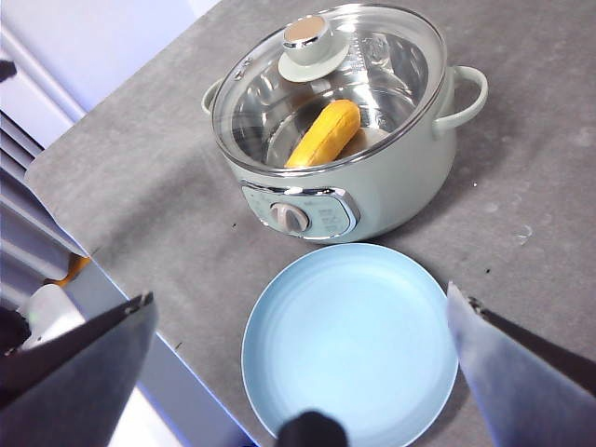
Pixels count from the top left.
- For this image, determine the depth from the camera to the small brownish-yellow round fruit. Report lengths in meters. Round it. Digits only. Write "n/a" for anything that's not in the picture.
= n/a
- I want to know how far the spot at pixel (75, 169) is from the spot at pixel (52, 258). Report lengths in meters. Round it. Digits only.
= 1.04
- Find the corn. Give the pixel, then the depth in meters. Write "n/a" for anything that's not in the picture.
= (324, 134), 0.45 m
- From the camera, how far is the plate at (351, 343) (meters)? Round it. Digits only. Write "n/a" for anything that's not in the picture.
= 0.39
